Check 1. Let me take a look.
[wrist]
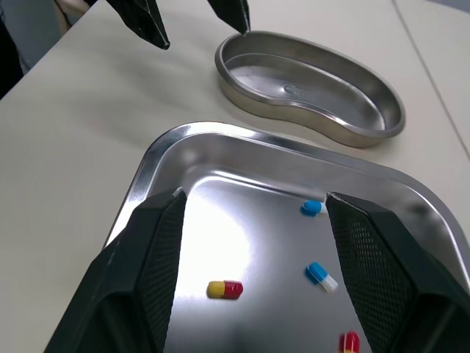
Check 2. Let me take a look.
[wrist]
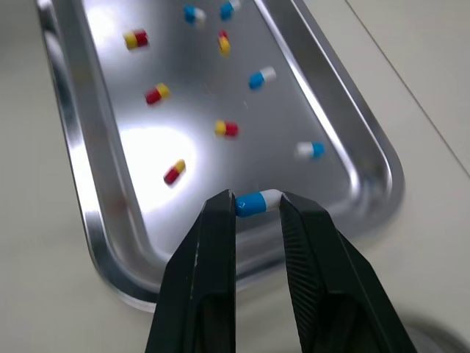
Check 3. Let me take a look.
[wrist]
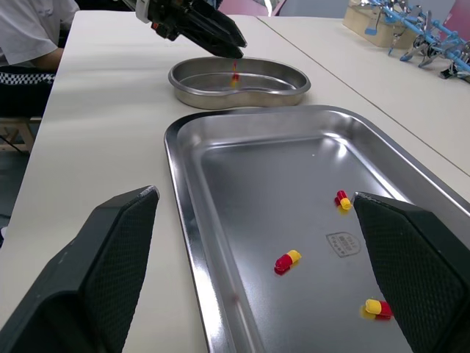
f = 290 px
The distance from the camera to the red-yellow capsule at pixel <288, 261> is 18.5 cm.
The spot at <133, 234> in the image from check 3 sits 7.7 cm from the camera.
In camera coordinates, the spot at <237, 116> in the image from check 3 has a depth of 27.6 cm.
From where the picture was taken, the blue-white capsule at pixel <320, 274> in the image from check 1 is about 17.4 cm away.
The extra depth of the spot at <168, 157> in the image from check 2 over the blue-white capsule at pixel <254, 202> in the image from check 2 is 11.0 cm.
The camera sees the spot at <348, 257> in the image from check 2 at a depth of 6.6 cm.
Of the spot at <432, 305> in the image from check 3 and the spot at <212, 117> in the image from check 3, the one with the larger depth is the spot at <212, 117> in the image from check 3.
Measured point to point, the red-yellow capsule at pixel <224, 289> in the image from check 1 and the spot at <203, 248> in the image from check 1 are 2.7 cm apart.
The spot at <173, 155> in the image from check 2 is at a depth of 20.9 cm.
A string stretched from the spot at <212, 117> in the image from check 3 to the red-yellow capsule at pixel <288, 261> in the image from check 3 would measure 15.0 cm.
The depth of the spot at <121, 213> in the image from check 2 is 18.2 cm.
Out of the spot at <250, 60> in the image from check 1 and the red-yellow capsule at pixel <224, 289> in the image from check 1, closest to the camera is the red-yellow capsule at pixel <224, 289> in the image from check 1.
